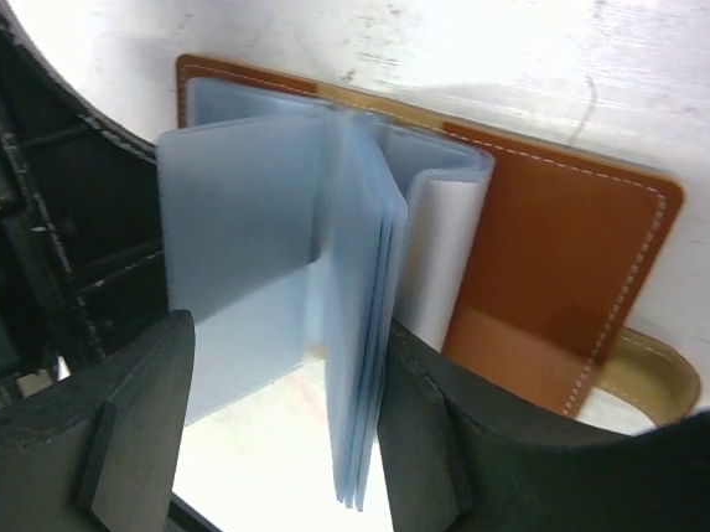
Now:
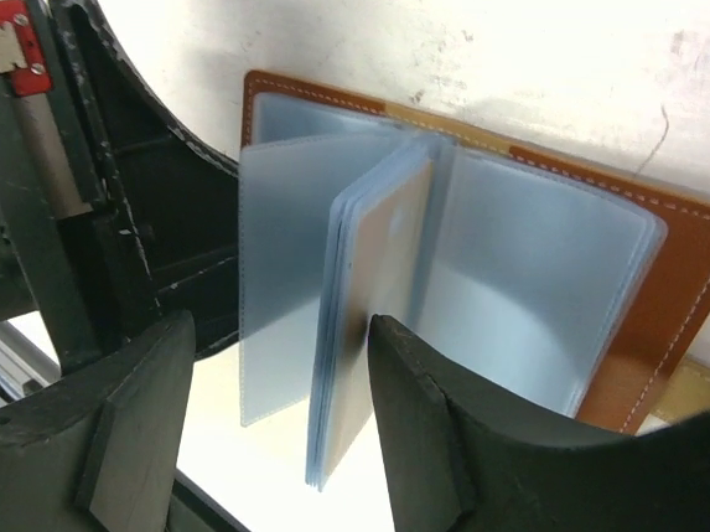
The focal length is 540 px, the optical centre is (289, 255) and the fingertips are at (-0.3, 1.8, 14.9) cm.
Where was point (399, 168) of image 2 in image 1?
[334, 149]
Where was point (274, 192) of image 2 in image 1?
[199, 180]
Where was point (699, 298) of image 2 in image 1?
[635, 267]
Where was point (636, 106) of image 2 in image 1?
[562, 75]
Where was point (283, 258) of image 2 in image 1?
[215, 249]
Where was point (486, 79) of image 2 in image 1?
[417, 56]
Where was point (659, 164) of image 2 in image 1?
[589, 135]
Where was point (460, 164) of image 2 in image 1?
[392, 143]
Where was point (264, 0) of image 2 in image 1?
out of view
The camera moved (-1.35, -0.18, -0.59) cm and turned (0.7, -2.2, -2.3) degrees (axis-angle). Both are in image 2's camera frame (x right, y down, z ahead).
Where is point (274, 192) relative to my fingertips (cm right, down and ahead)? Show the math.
In image 1: (199, 180)
Lens distortion: small
Without the rotation = (199, 180) rotated by (-0.7, 2.2, 2.3) degrees = (223, 184)
Disparity in x = 223 - 274 = -51 px
Pixels from centre = 223 - 289 = -66 px
Depth = (focal length * move right - pixels from centre * move ahead) / disparity = (540 * (-1.35) - (-66) * (-0.59)) / (-51) = (-729 - 38.94) / (-51) = -767.94 / (-51) = 15.1 cm
Right of the camera = (x - centre x) * depth / focal length = (274 - 289) * 15.1 / 540 = -0.4 cm
Down from the camera = (y - centre y) * depth / focal length = (192 - 255) * 15.1 / 540 = -1.8 cm
Offset = (right, down, depth) - fingertips = (-0.4, -1.8, 15.1) - (-0.3, 1.8, 14.9) = (-0.1, -3.6, 0.2) cm
Between the fingers? no
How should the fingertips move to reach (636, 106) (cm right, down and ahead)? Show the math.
In image 1: (562, 75)
Lens distortion: small
Without the rotation = (562, 75) rotated by (-0.7, 2.2, 2.3) degrees = (594, 90)
Disparity in x = 594 - 636 = -42 px
Pixels from centre = 594 - 289 = 305 px
Depth = (focal length * move right - pixels from centre * move ahead) / disparity = (540 * (-1.35) - 305 * (-0.59)) / (-42) = (-729 - (-179.95)) / (-42) = -549.05 / (-42) = 13.1 cm
Right of the camera = (x - centre x) * depth / focal length = (636 - 289) * 13.1 / 540 = 8.4 cm
Down from the camera = (y - centre y) * depth / focal length = (106 - 255) * 13.1 / 540 = -3.6 cm
Offset = (right, down, depth) - fingertips = (8.4, -3.6, 13.1) - (-0.3, 1.8, 14.9) = (8.7, -5.4, -1.8) cm
Between the fingers? no
